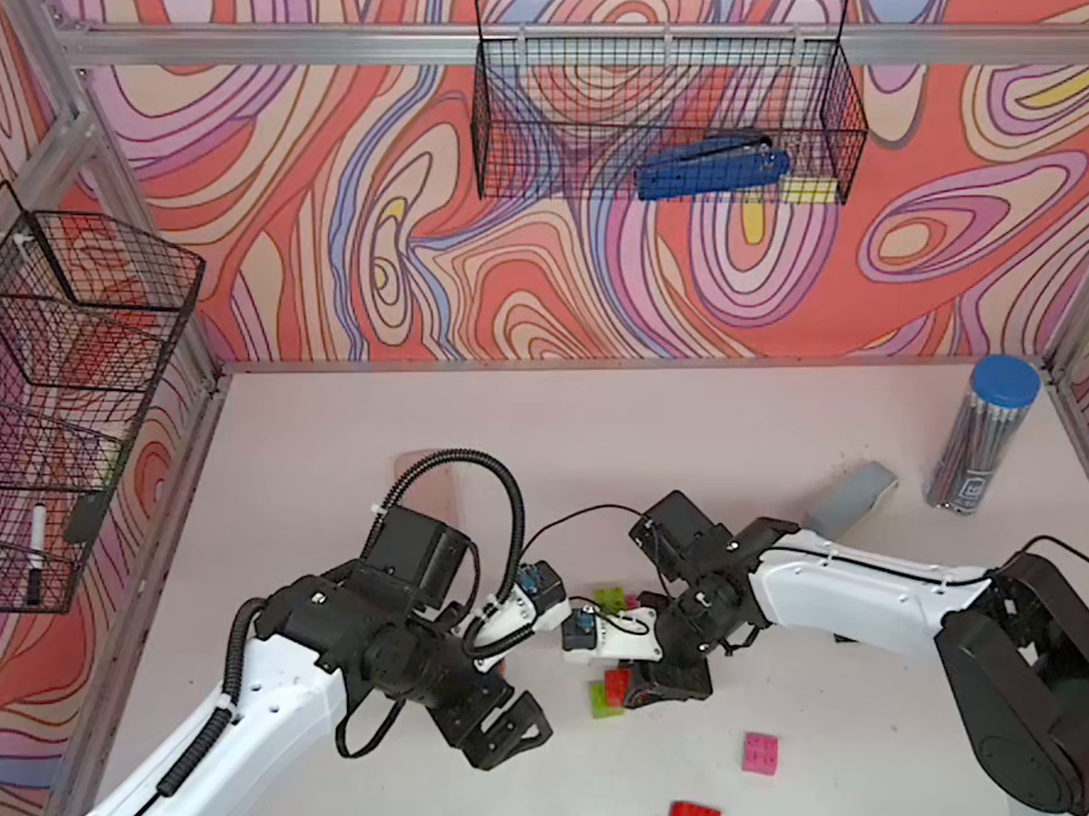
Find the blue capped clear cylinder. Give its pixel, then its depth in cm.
(1001, 390), 92.7 cm
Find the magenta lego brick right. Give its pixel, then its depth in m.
(760, 753), 0.873 m
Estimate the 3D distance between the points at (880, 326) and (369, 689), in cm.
89.9
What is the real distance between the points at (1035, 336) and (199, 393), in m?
1.168
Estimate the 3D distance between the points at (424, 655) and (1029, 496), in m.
0.782
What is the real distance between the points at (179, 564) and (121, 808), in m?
0.644
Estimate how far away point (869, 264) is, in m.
1.157
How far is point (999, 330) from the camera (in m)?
1.244
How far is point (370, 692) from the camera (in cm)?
57.8
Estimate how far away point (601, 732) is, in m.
0.903
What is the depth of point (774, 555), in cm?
68.0
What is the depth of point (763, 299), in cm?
119.7
